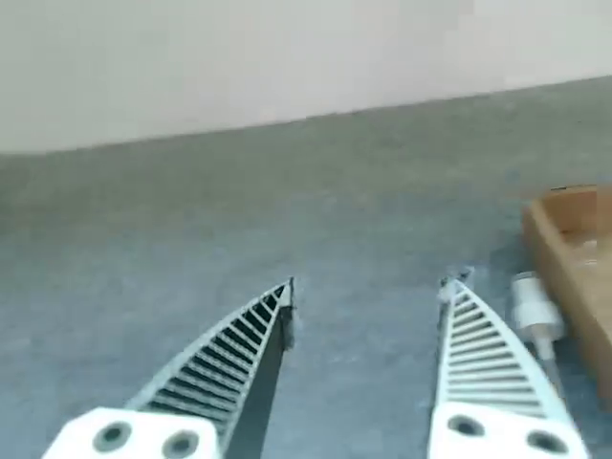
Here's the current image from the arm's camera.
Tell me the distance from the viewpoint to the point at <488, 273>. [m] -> 0.300 m or so.
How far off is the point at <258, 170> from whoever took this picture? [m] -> 0.422 m.
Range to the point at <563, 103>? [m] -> 0.409 m or so.
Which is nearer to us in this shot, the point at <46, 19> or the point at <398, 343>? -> I'd say the point at <398, 343>.
